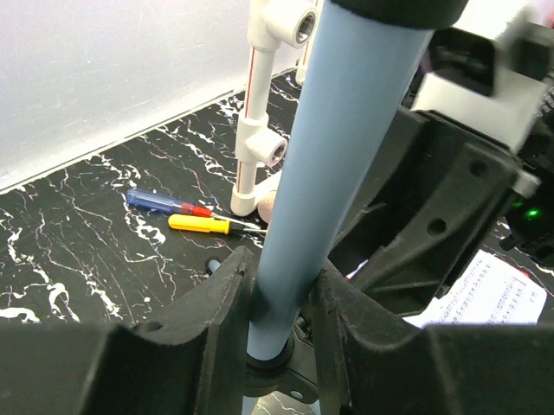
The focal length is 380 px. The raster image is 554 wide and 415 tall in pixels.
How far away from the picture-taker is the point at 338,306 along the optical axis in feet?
0.285

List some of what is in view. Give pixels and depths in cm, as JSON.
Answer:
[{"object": "blue-and-red screwdriver", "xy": [161, 202], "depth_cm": 52.4}]

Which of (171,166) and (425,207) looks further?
(171,166)

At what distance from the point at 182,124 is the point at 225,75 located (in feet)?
0.496

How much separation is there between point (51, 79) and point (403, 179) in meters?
0.501

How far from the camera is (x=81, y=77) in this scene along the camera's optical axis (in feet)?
1.743

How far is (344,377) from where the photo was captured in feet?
0.209

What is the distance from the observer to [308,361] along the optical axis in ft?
0.514

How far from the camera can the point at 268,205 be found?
531 mm

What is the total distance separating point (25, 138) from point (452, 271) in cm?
56.0

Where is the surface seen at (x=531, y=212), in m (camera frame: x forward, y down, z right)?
(0.255, 0.003, 0.178)

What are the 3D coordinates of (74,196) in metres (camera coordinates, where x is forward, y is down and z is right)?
(0.526, -0.015, -0.281)

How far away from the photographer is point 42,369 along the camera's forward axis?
3.2 centimetres

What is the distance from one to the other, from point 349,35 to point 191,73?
0.671 m

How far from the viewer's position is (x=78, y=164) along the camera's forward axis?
0.567 meters

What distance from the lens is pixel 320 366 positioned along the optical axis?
0.098 metres

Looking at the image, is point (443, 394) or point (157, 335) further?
point (157, 335)

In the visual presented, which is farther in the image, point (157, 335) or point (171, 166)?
point (171, 166)
